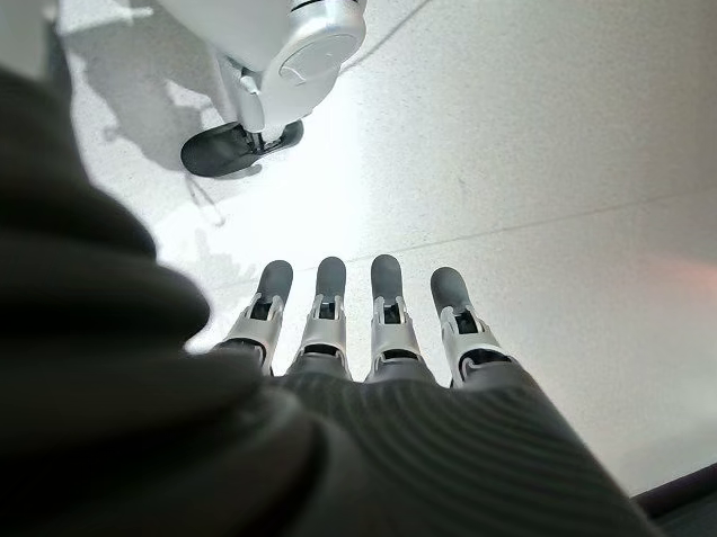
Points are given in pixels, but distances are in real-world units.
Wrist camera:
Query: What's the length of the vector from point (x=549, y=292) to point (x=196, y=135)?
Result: 68.0 cm
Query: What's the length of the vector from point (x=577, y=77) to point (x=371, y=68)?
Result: 37.4 cm
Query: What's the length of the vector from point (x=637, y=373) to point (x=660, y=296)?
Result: 16.9 cm
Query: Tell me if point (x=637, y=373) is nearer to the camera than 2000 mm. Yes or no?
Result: yes
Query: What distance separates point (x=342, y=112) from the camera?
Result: 53.5 cm
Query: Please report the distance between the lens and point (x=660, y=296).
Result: 80.0 cm
